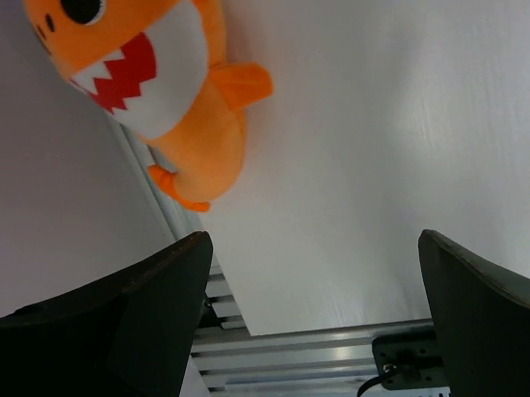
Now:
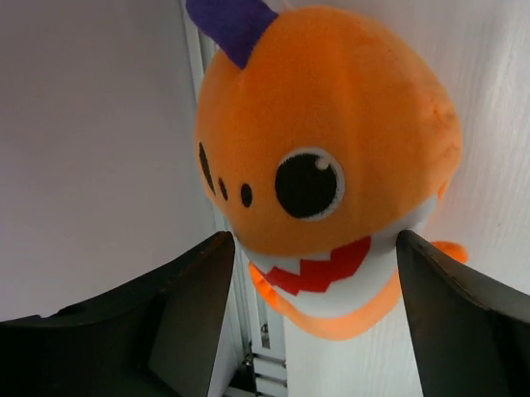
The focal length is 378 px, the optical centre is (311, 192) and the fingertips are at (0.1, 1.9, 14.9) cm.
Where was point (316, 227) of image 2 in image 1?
[98, 28]
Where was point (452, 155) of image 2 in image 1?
out of view
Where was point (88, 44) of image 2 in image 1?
out of view
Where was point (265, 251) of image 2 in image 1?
[82, 68]
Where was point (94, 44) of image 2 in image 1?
out of view
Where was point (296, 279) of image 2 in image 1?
[113, 85]
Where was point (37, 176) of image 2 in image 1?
out of view
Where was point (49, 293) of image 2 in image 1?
out of view
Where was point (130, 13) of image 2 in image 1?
out of view
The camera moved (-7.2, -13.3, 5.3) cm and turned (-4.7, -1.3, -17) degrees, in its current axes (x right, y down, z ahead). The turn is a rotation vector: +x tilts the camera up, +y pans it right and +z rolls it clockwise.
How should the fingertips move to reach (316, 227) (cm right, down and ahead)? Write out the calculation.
Match in image 1: (98, 28)
Lens distortion: small
Corrected for the turn = (98, 28) rotated by (4.7, 1.3, 17) degrees = (163, -65)
Shift in y = -65 − 227 = -292 px
Pixels from centre = -65 − 192 = -257 px
Depth = (focal length × move down − pixels from centre × move ahead) ÷ shift = (378 × (-13.3) − (-257) × 5.3) ÷ (-292) = (-5027.4 − (-1362.1)) ÷ (-292) = -3665.3 ÷ (-292) = 12.6 cm
Right of the camera = (x − centre x) × depth ÷ focal length = (316 − 311) × 12.6 ÷ 378 = 0.2 cm
Down from the camera = (y − centre y) × depth ÷ focal length = (227 − 192) × 12.6 ÷ 378 = 1.2 cm
Offset = (right, down, depth) − fingertips = (0.2, 1.2, 12.6) − (0.1, 1.9, 14.9) = (0.1, -0.7, -2.3) cm
Between the fingers? no
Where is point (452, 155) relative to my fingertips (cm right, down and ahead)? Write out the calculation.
Match in image 1: out of view, so can't triangulate
Depth by eye ≈ 13.2 cm
Right of the camera = (x − centre x) × depth ÷ focal length = (452 − 311) × 13.2 ÷ 378 = 4.9 cm
Down from the camera = (y − centre y) × depth ÷ focal length = (155 − 192) × 13.2 ÷ 378 = -1.3 cm
Offset = (right, down, depth) − fingertips = (4.9, -1.3, 13.2) − (0.1, 1.9, 14.9) = (4.8, -3.2, -1.7) cm
Between the fingers? no
